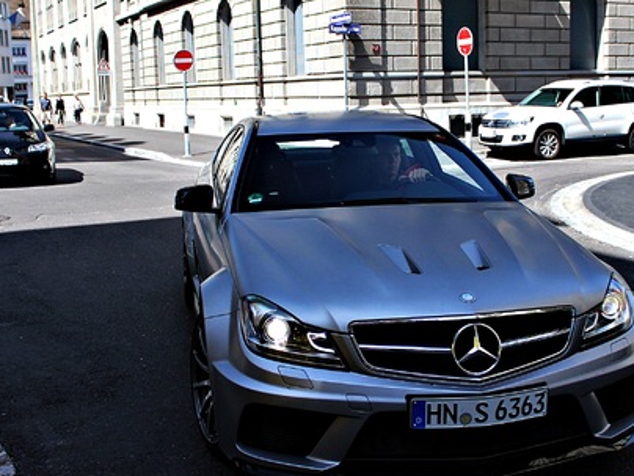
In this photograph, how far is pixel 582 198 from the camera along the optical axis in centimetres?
1343

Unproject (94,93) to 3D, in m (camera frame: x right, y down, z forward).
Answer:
(-13.48, -8.78, 54.23)

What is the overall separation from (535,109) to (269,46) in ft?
40.6

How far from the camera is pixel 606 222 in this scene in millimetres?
10995

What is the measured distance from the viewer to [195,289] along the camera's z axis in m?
5.57

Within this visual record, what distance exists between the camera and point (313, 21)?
27744 millimetres

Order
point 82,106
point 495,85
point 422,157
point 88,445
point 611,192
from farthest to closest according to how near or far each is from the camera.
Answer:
point 82,106, point 495,85, point 611,192, point 422,157, point 88,445

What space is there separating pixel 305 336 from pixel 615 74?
29586 millimetres

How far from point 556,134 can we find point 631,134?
2.57m

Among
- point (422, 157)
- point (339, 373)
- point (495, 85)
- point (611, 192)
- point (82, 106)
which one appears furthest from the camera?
point (82, 106)

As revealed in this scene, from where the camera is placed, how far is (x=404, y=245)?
154 inches

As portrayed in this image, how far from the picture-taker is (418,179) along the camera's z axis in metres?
5.03

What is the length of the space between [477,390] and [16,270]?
652cm

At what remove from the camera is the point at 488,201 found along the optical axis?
4841mm

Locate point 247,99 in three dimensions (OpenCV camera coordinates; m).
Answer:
(-2.54, -5.04, 32.37)

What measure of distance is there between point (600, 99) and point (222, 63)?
56.5 ft

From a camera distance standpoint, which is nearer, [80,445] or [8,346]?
[80,445]

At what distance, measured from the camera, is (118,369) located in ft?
18.0

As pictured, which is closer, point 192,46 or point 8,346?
point 8,346

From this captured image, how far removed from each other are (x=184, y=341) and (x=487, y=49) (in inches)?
944

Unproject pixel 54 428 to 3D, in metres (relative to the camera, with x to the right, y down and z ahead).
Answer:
(-1.34, 0.97, 4.57)

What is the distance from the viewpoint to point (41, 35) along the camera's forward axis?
239 feet
